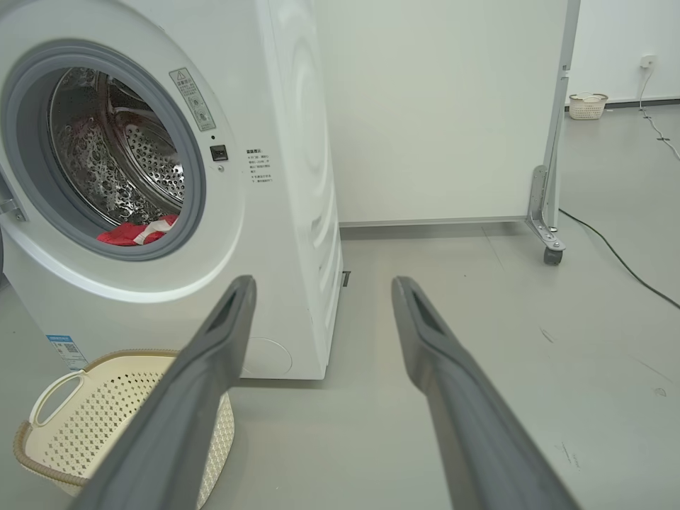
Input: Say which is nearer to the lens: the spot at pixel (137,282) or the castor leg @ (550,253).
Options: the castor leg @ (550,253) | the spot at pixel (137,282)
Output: the spot at pixel (137,282)
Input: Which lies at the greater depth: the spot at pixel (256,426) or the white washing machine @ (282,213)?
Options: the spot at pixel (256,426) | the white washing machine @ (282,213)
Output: the spot at pixel (256,426)
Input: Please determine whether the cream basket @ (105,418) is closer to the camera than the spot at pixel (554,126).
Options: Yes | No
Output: Yes
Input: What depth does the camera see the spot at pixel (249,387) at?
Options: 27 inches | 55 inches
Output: 27 inches
